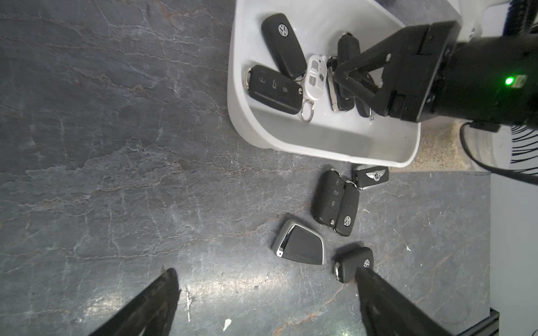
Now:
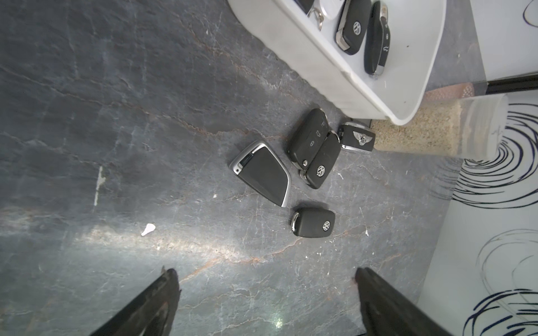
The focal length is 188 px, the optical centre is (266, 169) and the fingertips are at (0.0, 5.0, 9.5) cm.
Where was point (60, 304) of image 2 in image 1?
out of view
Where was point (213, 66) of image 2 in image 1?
[242, 183]
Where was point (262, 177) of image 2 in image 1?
[300, 249]
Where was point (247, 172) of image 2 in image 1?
[287, 251]
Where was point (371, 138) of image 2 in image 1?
[384, 170]
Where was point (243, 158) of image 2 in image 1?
[282, 242]
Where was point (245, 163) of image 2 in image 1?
[284, 245]
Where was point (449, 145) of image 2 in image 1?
[460, 165]
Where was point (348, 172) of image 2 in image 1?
[373, 204]
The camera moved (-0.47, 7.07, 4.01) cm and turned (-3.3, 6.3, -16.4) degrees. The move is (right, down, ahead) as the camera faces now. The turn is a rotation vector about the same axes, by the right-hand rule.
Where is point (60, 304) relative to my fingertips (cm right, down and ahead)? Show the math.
Same point in image 1: out of view, so can't triangulate
Estimated depth ~ 12.9 cm
Right of the camera ~ -14.2 cm
Down from the camera ~ 8.7 cm
From the fingertips = (right, down, depth) - fingertips = (-14.2, 8.7, 12.9) - (0.0, 5.0, 9.5) = (-14.2, 3.7, 3.4) cm
If I closed now, would that point be between the fingertips? no
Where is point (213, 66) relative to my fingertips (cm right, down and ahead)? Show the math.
Same point in image 1: (242, 183)
Lens distortion: small, but non-square pixels can throw off triangulation
Estimated depth ~ 15.5 cm
Right of the camera ~ -4.4 cm
Down from the camera ~ -8.0 cm
From the fingertips = (right, down, depth) - fingertips = (-4.4, -8.0, 15.5) - (0.0, 5.0, 9.5) = (-4.4, -13.0, 6.0) cm
If I closed now, would that point be between the fingertips? no
